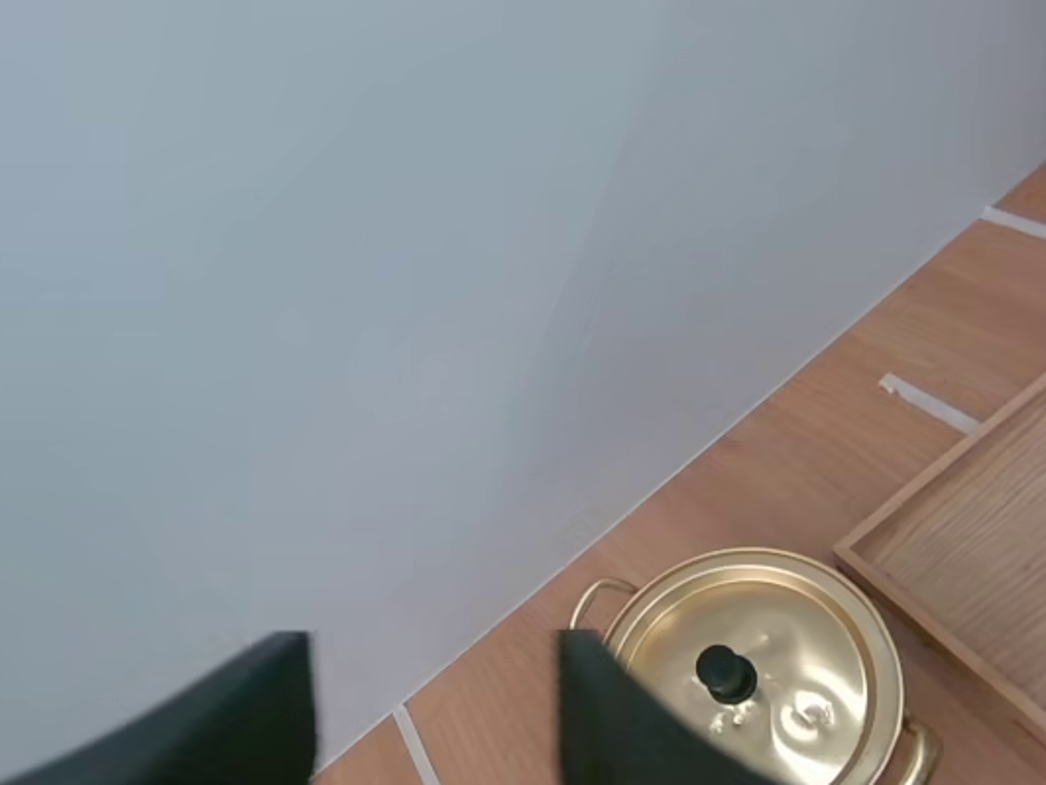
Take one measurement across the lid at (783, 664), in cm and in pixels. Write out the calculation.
Physical size ≈ 15.6 cm
Endpoints: (664, 574), (892, 746)
Size in pixels = √((892 - 664)² + (746 - 574)²) = 286 px
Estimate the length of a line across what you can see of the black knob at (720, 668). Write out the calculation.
Physical size ≈ 3.4 cm
Endpoints: (703, 651), (748, 695)
Size in pixels = √((748 - 703)² + (695 - 651)²) = 63 px
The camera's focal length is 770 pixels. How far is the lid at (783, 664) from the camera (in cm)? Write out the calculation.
Distance = focal length · physical size / size in pixels = 770 · 15.6 / 286 = 42.0 cm
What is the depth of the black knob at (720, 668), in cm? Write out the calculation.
Distance = focal length · physical size / size in pixels = 770 · 3.4 / 63 = 41.6 cm
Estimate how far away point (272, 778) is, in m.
0.100
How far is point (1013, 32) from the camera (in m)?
0.517
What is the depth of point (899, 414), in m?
0.539
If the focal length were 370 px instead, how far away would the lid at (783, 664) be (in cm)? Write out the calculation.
Distance = focal length · physical size / size in pixels = 370 · 15.6 / 286 = 20.2 cm
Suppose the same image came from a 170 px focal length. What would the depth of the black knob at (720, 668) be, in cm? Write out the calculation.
Distance = focal length · physical size / size in pixels = 170 · 3.4 / 63 = 9.2 cm
